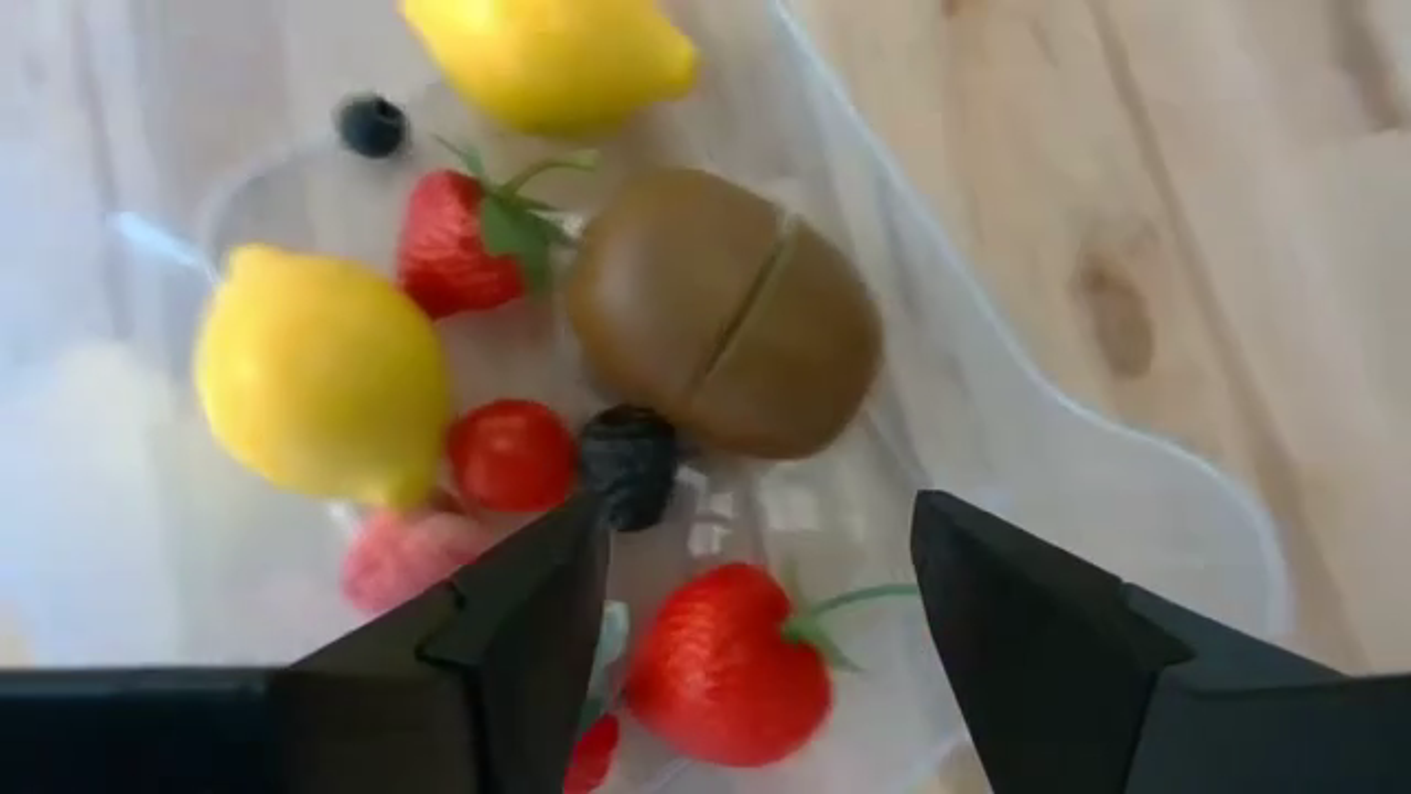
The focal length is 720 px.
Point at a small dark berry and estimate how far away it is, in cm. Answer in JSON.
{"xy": [633, 466], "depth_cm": 14.7}
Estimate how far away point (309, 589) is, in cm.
15.5
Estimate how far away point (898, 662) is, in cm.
16.6
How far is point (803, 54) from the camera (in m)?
0.19
